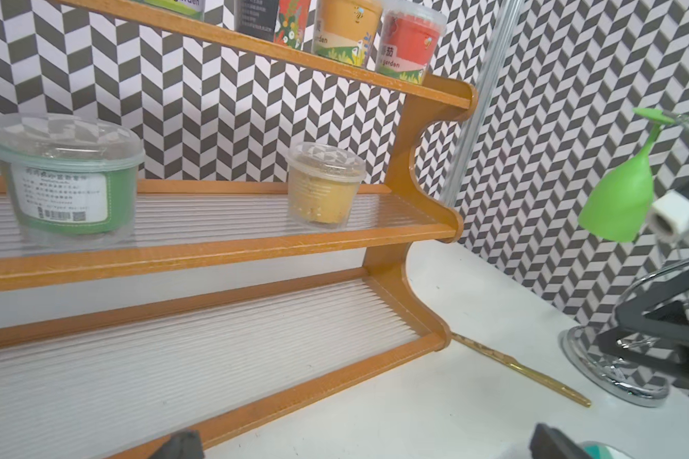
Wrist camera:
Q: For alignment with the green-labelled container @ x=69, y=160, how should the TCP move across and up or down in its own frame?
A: Left: 16.4cm and up: 3.3cm
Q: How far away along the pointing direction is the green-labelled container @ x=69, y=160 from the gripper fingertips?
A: 14.1cm
